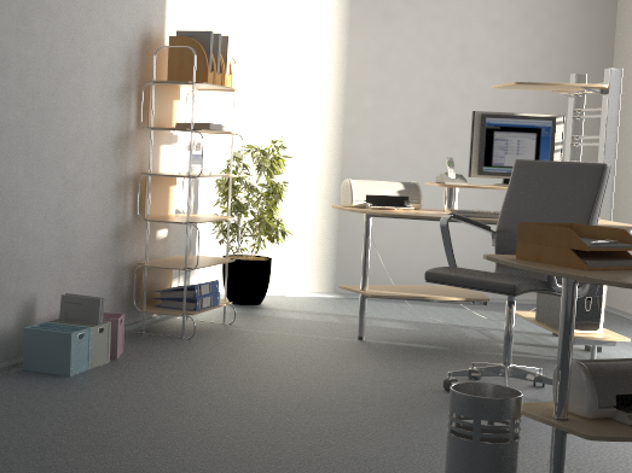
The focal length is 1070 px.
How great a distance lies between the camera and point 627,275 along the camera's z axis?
3.12 m

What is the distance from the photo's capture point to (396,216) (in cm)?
566

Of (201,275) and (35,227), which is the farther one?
(201,275)

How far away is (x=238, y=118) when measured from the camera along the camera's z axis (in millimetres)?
7529

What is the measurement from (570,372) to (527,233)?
457 millimetres

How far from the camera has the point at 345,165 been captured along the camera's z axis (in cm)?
768

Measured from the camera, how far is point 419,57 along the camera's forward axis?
770 cm

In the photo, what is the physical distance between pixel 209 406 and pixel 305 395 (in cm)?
48

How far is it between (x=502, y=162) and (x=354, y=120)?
1.72 m

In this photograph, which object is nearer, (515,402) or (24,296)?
(515,402)

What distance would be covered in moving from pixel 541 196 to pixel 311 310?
2.35 m

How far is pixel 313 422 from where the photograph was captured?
414cm

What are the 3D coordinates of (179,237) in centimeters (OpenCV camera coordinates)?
(-83, 0, 650)

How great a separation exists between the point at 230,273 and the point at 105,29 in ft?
6.99

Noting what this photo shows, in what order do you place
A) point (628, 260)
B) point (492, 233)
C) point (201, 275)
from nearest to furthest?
point (628, 260)
point (492, 233)
point (201, 275)

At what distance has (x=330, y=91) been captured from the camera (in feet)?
25.0

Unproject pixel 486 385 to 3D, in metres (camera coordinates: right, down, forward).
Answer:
(0.51, 0.45, 3.30)

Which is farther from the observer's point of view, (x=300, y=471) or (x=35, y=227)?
(x=35, y=227)

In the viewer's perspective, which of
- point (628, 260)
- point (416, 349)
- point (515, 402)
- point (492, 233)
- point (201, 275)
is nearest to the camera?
point (515, 402)

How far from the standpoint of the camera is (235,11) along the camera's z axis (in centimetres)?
746

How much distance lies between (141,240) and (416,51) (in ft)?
8.99

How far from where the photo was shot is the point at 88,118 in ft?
17.5

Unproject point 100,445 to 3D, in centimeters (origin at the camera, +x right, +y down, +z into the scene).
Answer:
(-74, 72, 363)
